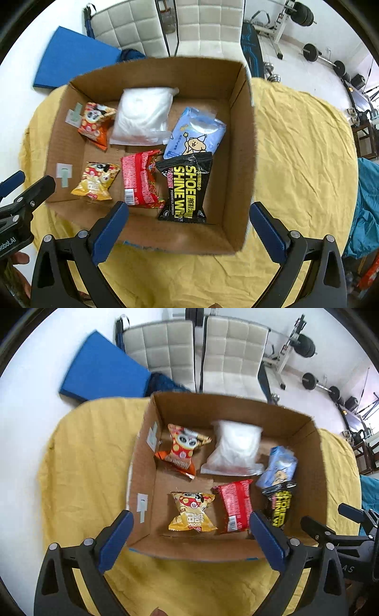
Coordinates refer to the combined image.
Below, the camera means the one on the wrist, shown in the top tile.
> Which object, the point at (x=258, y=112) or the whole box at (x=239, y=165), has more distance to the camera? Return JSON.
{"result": "point at (x=258, y=112)"}
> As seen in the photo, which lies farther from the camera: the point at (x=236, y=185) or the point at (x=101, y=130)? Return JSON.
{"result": "point at (x=101, y=130)"}
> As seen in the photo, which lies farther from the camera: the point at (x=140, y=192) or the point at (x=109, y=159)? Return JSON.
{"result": "point at (x=109, y=159)"}
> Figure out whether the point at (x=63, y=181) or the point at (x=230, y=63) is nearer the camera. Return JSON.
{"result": "point at (x=230, y=63)"}
